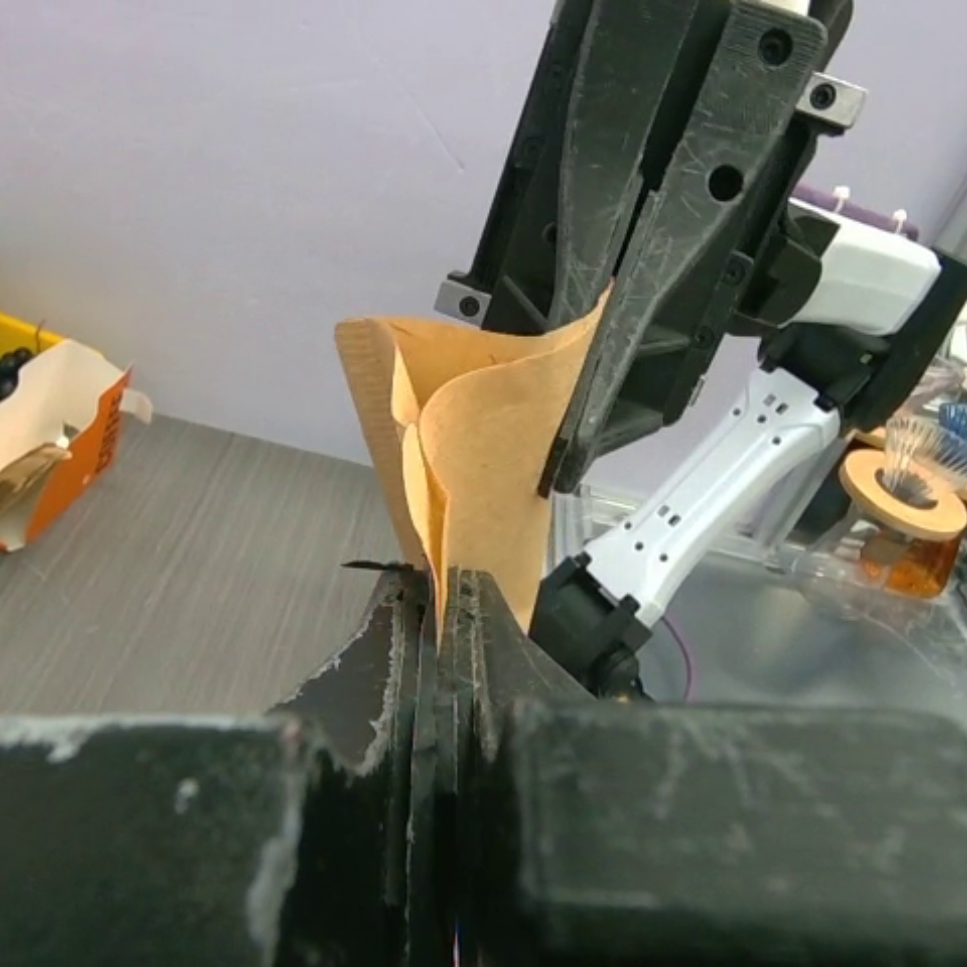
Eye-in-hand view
Question: Please report the distance between the fingertips and the paper at [460, 403].
[1] 1.7 centimeters [2] 0.8 centimeters [3] 3.6 centimeters
Answer: 3

